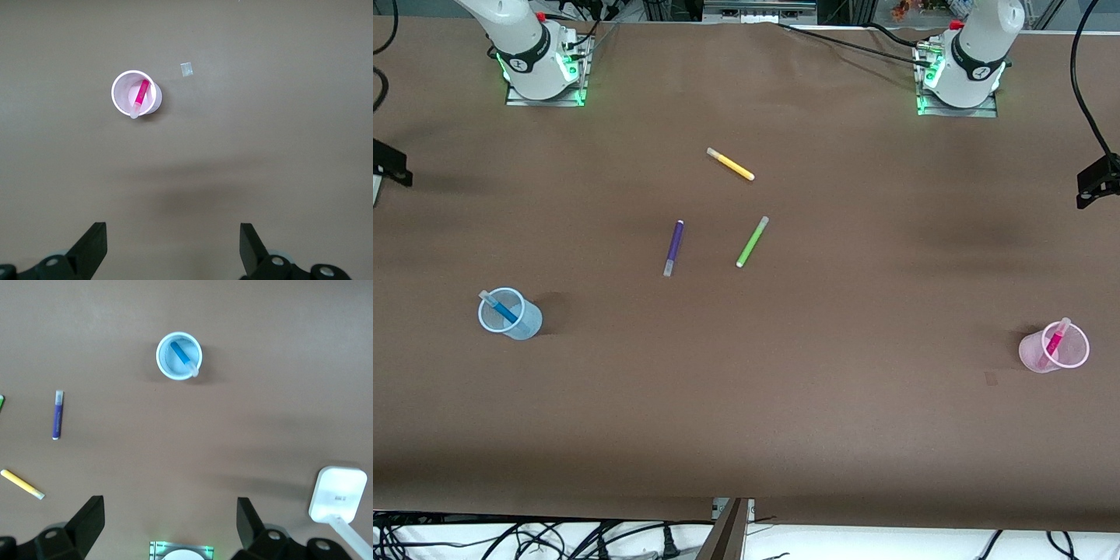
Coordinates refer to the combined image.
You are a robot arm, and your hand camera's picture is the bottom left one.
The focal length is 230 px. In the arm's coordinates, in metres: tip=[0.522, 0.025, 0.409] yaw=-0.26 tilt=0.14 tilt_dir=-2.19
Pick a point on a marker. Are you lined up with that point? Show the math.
Marker: at (182, 357)
Where the gripper would land: (189, 404)
Error right in the image ≈ -0.013 m
Error up in the image ≈ 0.114 m
Image right, in the arm's axes = (cos(yaw), sin(yaw)) = (cos(-0.26), sin(-0.26)) = (0.966, -0.257)
Image up, in the arm's axes = (-sin(yaw), cos(yaw)) = (0.257, 0.966)
Move = error right * image right + error up * image up = -0.013 * (0.966, -0.257) + 0.114 * (0.257, 0.966) = (0.017, 0.113) m
Target = tip + move = (0.522, 0.025) + (0.017, 0.113) = (0.539, 0.138) m
Length of the move = sqrt(0.017^2 + 0.113^2) = 0.114 m
Lined up (within 0.02 m)? 0.114 >= 0.02, so no
